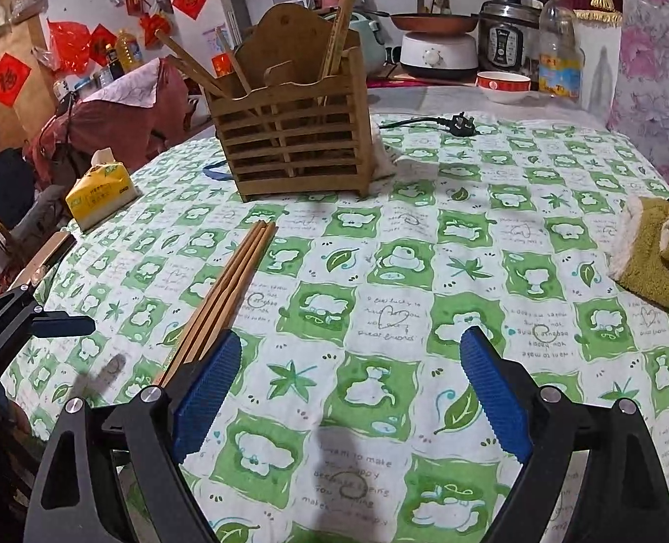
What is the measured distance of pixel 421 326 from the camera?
16.4 cm

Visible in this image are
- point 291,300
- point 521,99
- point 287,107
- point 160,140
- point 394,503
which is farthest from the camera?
point 160,140

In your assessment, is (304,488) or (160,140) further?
(160,140)

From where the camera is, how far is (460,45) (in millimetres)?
570

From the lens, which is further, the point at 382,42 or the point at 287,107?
the point at 382,42

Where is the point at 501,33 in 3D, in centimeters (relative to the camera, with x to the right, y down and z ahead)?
(41.5, -59.2, 49.8)

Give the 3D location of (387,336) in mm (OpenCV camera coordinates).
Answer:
(29, 36, 165)

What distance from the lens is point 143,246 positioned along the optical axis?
0.29m

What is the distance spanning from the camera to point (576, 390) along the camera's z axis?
11.1cm

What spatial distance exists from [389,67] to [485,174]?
71.7cm

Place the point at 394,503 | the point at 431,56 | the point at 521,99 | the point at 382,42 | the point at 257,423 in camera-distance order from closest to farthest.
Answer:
the point at 394,503 < the point at 257,423 < the point at 521,99 < the point at 431,56 < the point at 382,42

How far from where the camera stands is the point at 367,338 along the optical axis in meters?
0.17

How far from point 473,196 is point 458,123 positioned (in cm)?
17.6

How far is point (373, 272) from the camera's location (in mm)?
203

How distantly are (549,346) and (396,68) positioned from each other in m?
0.91

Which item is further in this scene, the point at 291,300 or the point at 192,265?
the point at 192,265

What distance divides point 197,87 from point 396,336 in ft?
9.83

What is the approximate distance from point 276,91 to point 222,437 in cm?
25.7

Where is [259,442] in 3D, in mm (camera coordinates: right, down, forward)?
(-38, 87, 132)

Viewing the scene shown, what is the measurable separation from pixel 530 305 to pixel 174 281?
10.57 inches

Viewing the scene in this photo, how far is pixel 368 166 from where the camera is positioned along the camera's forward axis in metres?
0.27

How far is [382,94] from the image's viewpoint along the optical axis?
0.64m

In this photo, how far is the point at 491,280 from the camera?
17.6 centimetres
